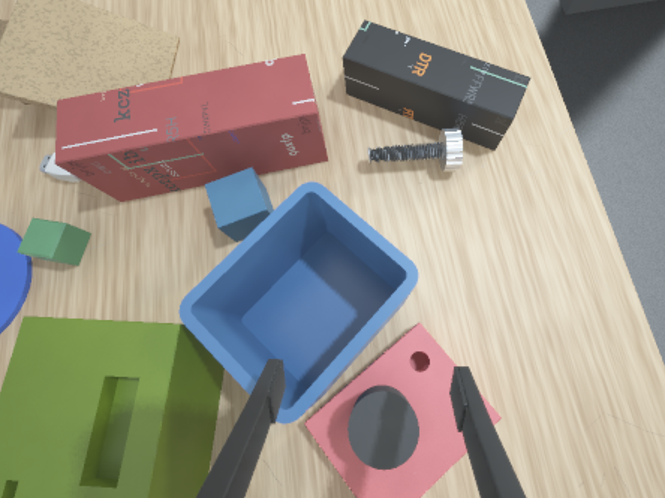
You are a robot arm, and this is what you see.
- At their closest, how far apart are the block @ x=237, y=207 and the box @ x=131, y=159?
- Roughly 0.011 metres
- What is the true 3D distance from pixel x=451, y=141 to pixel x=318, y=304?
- Roughly 0.137 metres
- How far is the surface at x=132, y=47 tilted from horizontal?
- Roughly 27 degrees
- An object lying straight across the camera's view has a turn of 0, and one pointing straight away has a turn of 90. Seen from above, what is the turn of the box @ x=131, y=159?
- Roughly 10 degrees
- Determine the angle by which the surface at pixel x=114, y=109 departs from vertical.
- Roughly 90 degrees
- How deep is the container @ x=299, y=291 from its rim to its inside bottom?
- Roughly 0.067 metres
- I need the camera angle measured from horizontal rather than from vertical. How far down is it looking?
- Roughly 73 degrees
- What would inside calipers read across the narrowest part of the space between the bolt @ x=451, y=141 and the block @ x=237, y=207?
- Roughly 0.073 metres
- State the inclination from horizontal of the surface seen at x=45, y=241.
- Roughly 1 degree
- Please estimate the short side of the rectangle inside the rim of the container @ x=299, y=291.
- Roughly 0.065 metres
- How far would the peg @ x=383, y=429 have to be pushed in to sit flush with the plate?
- Roughly 0.032 metres
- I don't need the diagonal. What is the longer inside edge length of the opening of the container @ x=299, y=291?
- Roughly 0.081 metres
